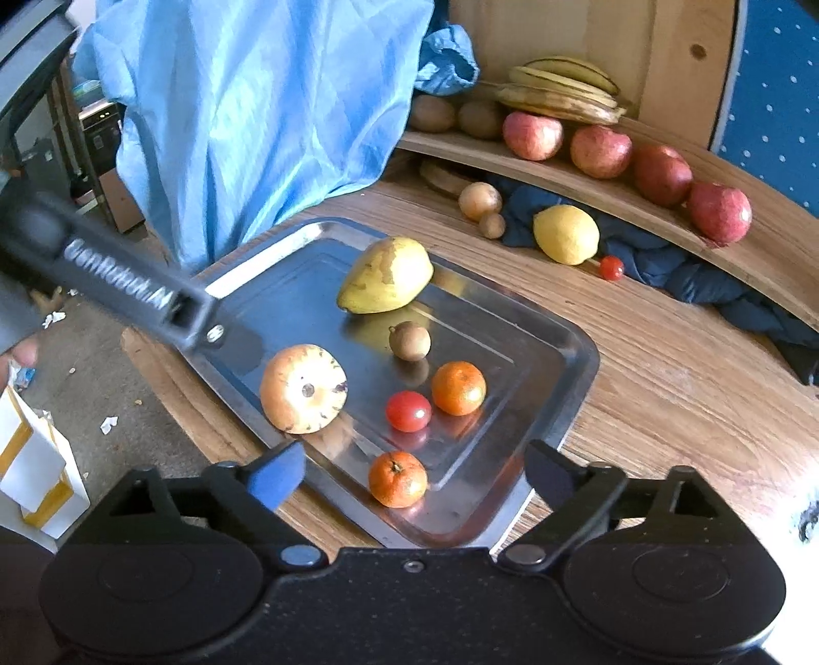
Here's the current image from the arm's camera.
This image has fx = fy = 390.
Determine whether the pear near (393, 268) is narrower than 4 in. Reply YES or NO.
YES.

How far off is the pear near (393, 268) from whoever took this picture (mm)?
Somewhere near 256 mm.

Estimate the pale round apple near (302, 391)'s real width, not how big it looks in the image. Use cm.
4.9 cm, roughly.

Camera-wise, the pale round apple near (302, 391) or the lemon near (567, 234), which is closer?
It's the pale round apple.

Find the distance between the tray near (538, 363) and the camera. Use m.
Around 0.256 m.

